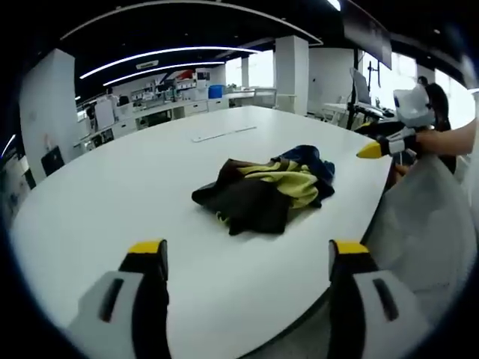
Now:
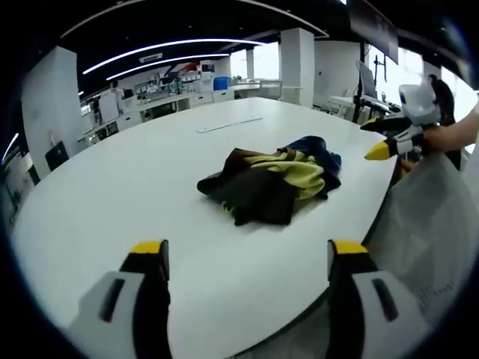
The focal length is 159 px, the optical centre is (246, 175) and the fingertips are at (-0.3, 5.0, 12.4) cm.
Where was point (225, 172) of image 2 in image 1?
[218, 183]
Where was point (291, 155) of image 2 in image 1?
[284, 165]
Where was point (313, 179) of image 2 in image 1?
[307, 189]
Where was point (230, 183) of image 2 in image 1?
[224, 194]
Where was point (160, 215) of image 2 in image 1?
[156, 223]
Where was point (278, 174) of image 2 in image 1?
[271, 184]
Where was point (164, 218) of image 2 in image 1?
[160, 226]
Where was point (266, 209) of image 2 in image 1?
[260, 219]
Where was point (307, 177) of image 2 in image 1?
[300, 187]
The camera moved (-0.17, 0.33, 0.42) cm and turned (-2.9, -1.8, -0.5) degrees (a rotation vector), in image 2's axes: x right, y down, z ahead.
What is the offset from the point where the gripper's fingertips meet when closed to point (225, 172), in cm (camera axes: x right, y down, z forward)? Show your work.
Same point in image 1: (218, 183)
Lens distortion: small
Corrected for the turn = (218, 183) rotated by (2.9, 1.8, 0.5) degrees = (223, 175)
Disparity in y = 175 - 172 = 3 px, too small to triangulate
Estimated depth: about 25.2 cm
Right of the camera = (x - centre x) * depth / focal length = (225 - 246) * 25.2 / 159 = -3.3 cm
Down from the camera = (y - centre y) * depth / focal length = (172 - 175) * 25.2 / 159 = -0.5 cm
From the fingertips = (right, down, depth) - fingertips = (-3.3, -0.5, 25.2) - (-0.3, 5.0, 12.4) = (-3.0, -5.5, 12.8) cm
Between the fingers? no
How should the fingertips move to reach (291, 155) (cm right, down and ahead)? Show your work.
Same point in image 1: (284, 165)
Lens distortion: small
Corrected for the turn = (284, 165) rotated by (2.9, 1.8, 0.5) degrees = (290, 157)
Disparity in y = 157 - 155 = 2 px, too small to triangulate
Estimated depth: about 29.2 cm
Right of the camera: about 8.6 cm
Down from the camera: about -3.8 cm
From the fingertips = (right, down, depth) - fingertips = (8.6, -3.8, 29.2) - (-0.3, 5.0, 12.4) = (8.9, -8.8, 16.8) cm
Between the fingers? no
